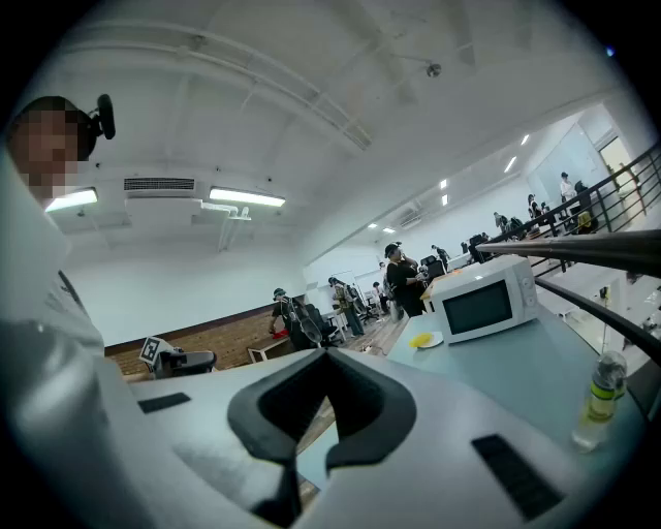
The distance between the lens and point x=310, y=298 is 3.90 m.
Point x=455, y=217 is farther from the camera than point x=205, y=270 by 2.35 m.
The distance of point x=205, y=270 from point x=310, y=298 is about 2.45 m.
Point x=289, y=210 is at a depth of 3.28 m.
